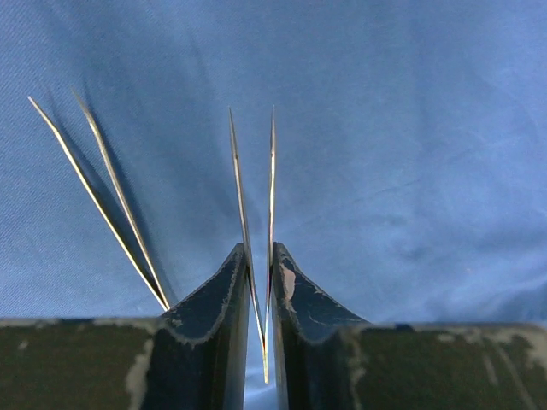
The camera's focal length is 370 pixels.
The tweezers @ (271, 196) — depth? Tell me briefly.
=> Around 155 millimetres.
Quick one: the surface at (58, 23) or the blue cloth wrap @ (451, 128), which is farther out from the camera? Tell me briefly.
=> The blue cloth wrap @ (451, 128).
Based on this photo, what's the distance between the tweezers @ (271, 196) and the blue cloth wrap @ (451, 128)? Tell me briefly.
=> 91 millimetres
the surface at (210, 162) further than 290 millimetres from cam
(Y/N)
=> N
Find the distance between the surface at (209, 202) and the camera. Tell me briefly.
=> Maybe 146 millimetres.
Hey, which is nearer the camera, the surface at (304, 198) or the surface at (38, 208)? Tell me briefly.
=> I'd say the surface at (38, 208).
Tell me the distance from the viewpoint to the surface at (199, 103). Tell me briefly.
=> Close to 127 millimetres.
